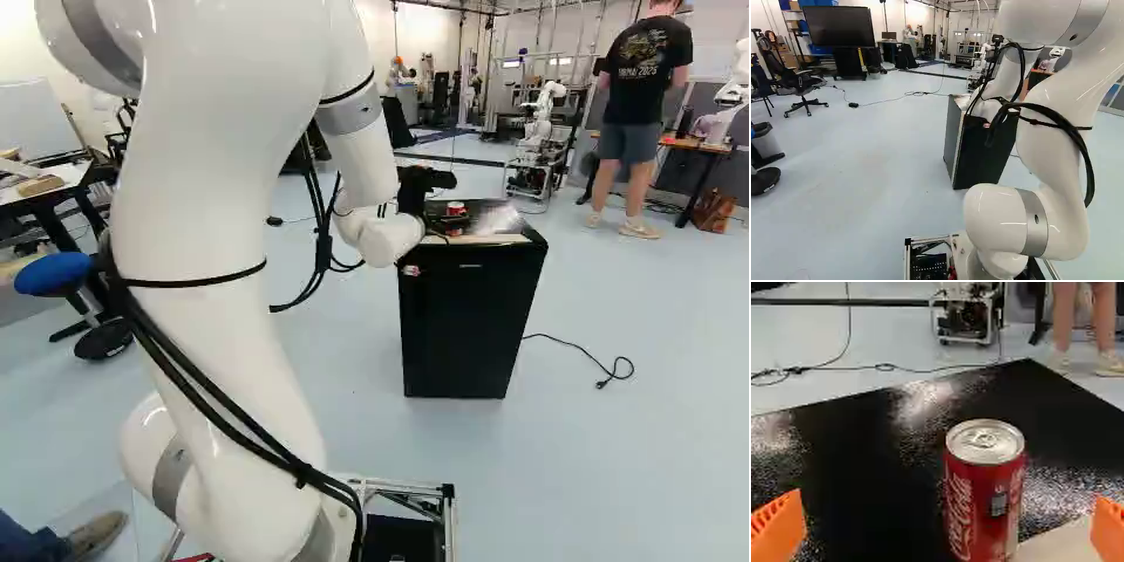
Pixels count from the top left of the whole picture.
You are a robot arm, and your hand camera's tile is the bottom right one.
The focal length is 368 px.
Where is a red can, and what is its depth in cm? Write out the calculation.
Position in the image: (983, 498)
Opposite edges: (943, 493), (1021, 493)
Size in the image = 1021 - 943 = 78 px
Physical size ≈ 5.5 cm
Depth = focal length × physical size / size in the image = 368 × 5.5 / 78 = 25.9 cm
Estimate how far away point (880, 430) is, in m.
0.46
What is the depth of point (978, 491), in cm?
24.2
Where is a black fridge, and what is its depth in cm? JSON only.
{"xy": [860, 461], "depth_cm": 40.4}
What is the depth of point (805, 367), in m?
2.73
